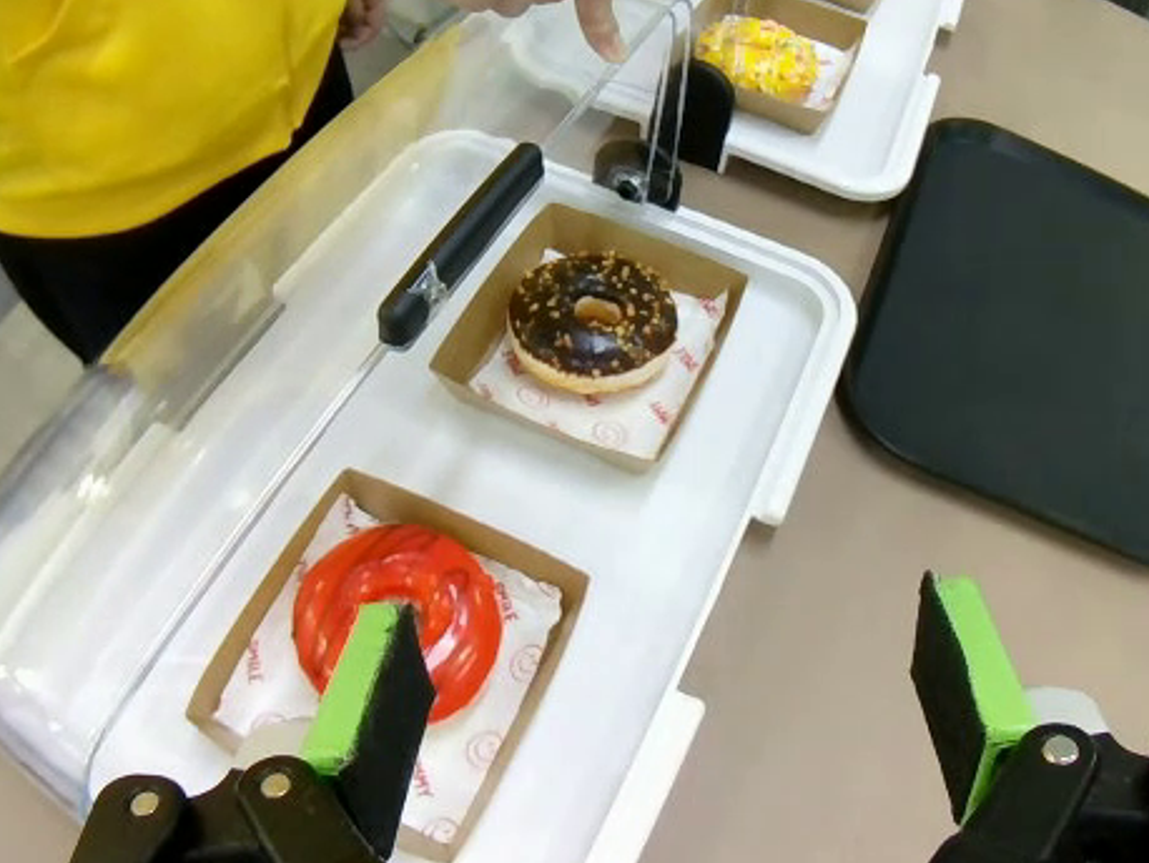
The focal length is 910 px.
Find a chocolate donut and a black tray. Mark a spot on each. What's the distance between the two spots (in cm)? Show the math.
Chocolate donut: pixel (590, 312), depth ~ 49.8 cm
Black tray: pixel (1037, 337), depth ~ 55.2 cm
Offset in the image plane ~ 29.3 cm
Depth offset = 55.2 - 49.8 = 5.4 cm
Straight-line distance = sqrt(offset in the image plane**2 + depth offset**2) = sqrt(29.3**2 + 5.4**2) = 29.8 cm
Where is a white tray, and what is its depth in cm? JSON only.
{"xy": [653, 538], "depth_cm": 44.6}
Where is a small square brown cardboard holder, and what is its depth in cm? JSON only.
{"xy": [395, 505], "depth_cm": 41.7}
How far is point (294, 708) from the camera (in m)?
0.359
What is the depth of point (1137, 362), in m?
0.548
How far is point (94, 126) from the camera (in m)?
0.468
